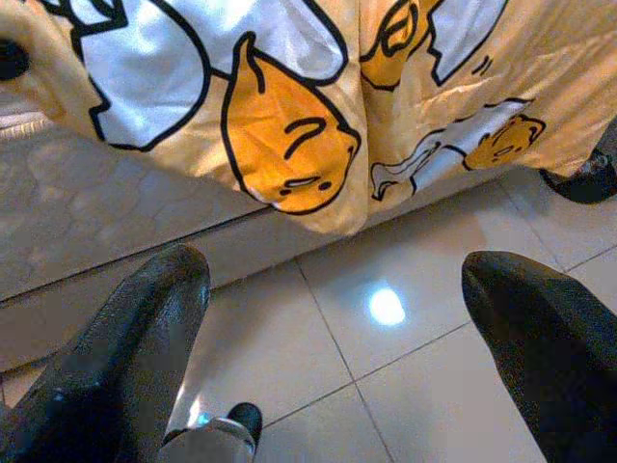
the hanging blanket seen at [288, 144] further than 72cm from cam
No
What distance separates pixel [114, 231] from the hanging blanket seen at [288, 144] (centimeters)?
About 24.1cm
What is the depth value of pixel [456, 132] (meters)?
About 0.506m
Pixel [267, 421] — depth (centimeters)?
About 64.8cm
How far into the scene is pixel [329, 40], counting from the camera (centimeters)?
About 29.4cm
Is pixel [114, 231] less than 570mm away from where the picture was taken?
Yes
